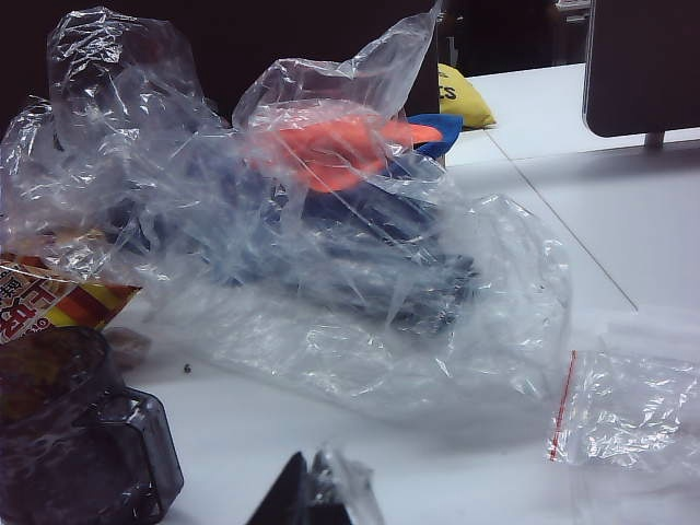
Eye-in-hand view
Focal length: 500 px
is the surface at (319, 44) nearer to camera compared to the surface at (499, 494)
no
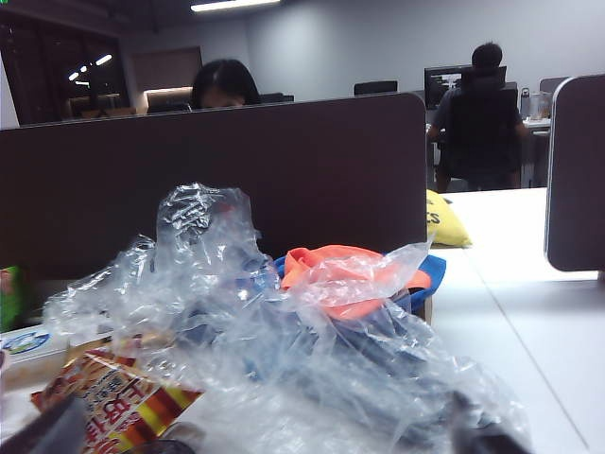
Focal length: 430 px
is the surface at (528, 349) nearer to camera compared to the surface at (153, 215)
yes
